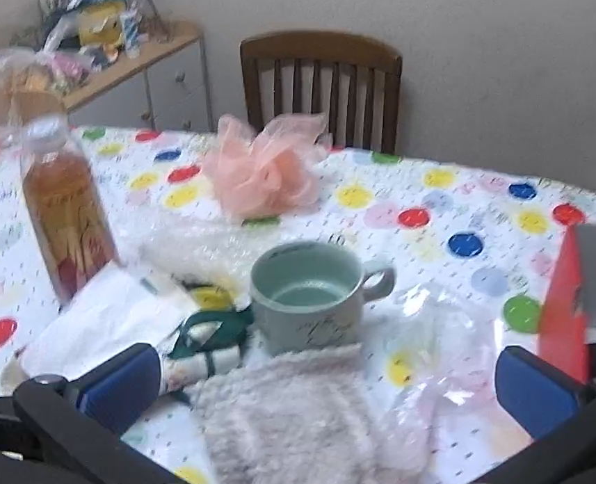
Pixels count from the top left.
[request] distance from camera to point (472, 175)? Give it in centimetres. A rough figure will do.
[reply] Approx. 64cm.
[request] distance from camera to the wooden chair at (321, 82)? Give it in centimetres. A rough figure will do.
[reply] Approx. 132cm.
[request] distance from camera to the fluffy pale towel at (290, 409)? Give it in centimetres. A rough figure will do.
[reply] Approx. 34cm.
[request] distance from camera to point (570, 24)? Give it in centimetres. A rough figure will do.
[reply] Approx. 105cm.
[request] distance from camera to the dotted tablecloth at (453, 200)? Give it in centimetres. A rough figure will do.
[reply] Approx. 60cm.
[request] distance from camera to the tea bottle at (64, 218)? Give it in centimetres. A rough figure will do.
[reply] Approx. 40cm.
